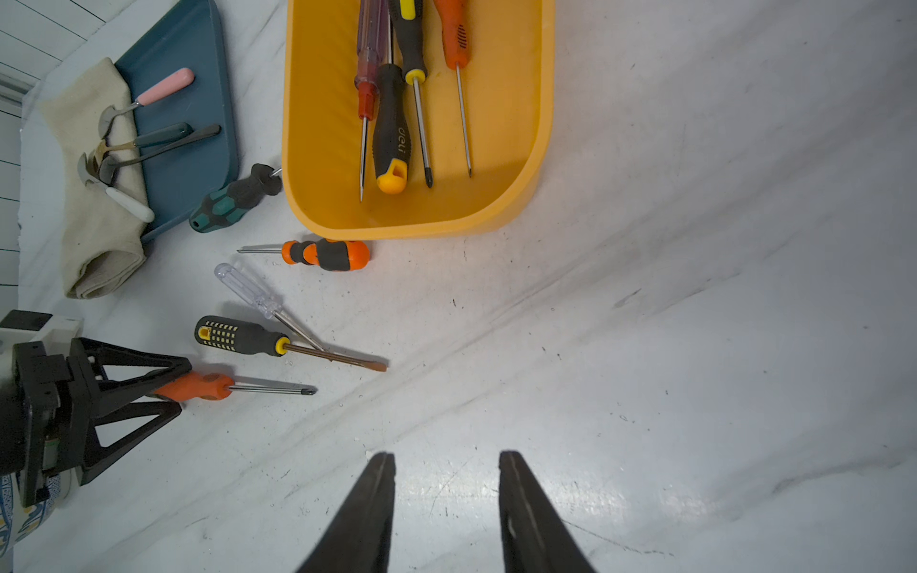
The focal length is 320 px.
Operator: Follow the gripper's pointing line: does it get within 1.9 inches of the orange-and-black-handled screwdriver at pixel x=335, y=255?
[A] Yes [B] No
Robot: B
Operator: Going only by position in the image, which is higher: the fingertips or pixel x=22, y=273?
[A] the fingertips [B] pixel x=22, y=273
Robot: B
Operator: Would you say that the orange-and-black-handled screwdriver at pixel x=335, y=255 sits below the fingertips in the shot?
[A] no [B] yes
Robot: A
